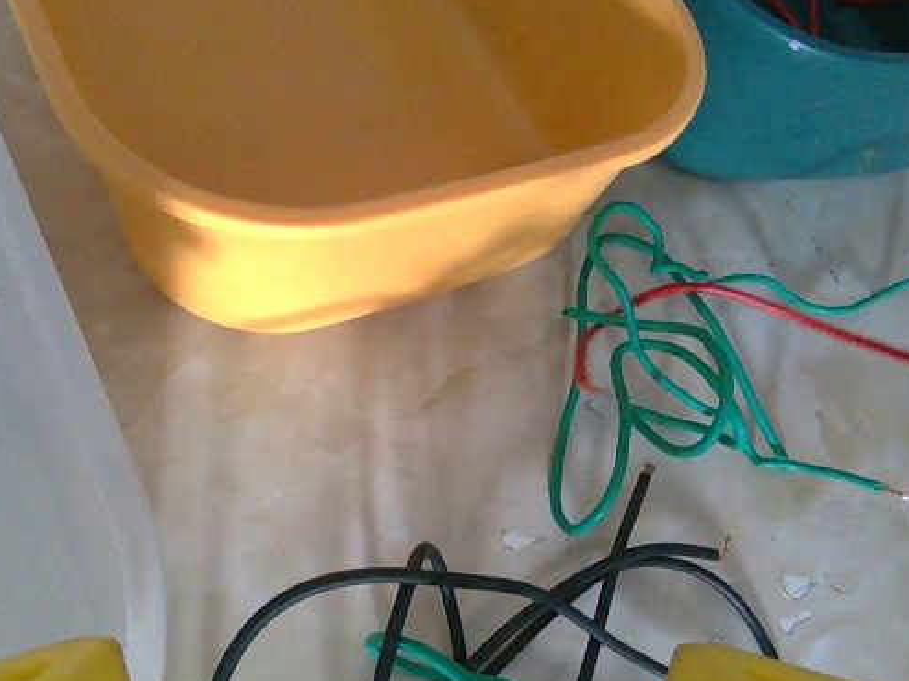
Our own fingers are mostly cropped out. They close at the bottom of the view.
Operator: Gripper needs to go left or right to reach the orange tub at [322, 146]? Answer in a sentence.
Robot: The lateral correction needed for the orange tub at [322, 146] is to the left.
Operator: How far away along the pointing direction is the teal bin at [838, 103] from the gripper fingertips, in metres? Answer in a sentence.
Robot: The along-axis distance from the fingertips to the teal bin at [838, 103] works out to 0.173 metres.
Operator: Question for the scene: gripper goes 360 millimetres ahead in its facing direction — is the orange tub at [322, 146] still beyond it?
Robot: No.
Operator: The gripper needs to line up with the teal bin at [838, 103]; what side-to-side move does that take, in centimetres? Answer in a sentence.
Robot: The lateral move that lines the hand up with the teal bin at [838, 103] is 13.6 centimetres to the right.
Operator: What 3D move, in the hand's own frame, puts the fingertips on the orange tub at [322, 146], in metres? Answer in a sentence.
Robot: Move 0.024 metres to the left, 0.048 metres up and 0.173 metres forward.
